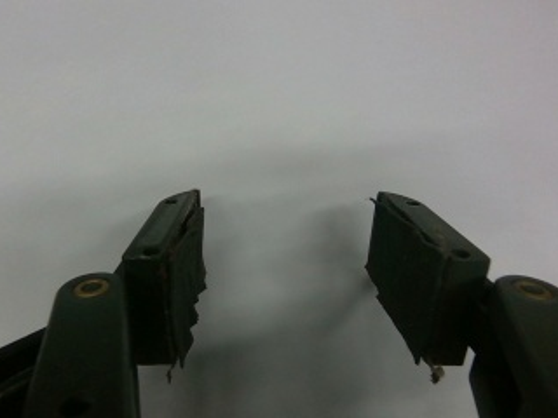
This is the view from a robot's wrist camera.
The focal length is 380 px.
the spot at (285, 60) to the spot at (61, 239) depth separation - 34 mm
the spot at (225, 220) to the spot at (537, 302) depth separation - 69 mm
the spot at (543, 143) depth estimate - 156 mm
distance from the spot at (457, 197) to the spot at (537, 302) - 84 mm
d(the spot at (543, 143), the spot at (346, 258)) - 94 mm
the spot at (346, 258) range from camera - 137 mm
